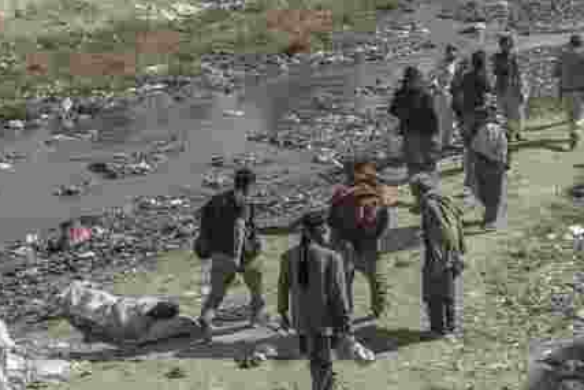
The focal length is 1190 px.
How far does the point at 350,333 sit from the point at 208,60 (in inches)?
678

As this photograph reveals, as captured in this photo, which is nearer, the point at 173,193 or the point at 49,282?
the point at 49,282

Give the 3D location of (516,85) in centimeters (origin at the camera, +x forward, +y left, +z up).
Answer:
(1467, -280, 136)

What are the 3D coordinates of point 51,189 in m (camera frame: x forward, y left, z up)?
(16.79, 3.24, 0.09)

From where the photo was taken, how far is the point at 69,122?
68.3 feet

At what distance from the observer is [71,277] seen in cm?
1251

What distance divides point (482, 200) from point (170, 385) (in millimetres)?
4319

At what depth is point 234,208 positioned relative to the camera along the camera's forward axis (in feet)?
31.2

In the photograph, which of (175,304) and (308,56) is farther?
(308,56)

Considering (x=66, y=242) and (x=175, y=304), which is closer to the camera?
(x=175, y=304)

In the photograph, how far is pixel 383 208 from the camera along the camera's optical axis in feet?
31.8

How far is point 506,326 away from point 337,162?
7.04m

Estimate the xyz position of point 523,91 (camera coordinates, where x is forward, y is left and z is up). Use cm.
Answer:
(1501, -295, 133)

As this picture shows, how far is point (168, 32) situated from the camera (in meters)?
28.3

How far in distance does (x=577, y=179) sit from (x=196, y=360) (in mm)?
5941

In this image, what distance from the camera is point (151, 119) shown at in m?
20.9

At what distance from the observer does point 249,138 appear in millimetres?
18819

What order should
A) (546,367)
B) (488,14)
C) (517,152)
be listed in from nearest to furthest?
(546,367) → (517,152) → (488,14)

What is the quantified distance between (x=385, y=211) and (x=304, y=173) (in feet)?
21.0

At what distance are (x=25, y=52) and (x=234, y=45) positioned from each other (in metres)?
4.33

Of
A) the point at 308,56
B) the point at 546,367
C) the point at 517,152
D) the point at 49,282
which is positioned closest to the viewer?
the point at 546,367

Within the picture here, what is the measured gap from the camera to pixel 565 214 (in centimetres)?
1249

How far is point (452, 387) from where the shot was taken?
28.5 ft
